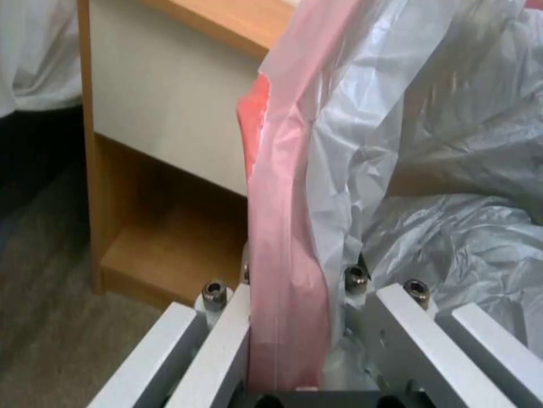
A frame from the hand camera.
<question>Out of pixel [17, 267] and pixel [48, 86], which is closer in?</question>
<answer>pixel [48, 86]</answer>
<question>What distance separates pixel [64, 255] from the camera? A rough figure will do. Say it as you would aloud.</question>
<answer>five hundred forty-three millimetres</answer>
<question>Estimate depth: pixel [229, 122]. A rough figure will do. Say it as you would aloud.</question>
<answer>three hundred forty-five millimetres</answer>
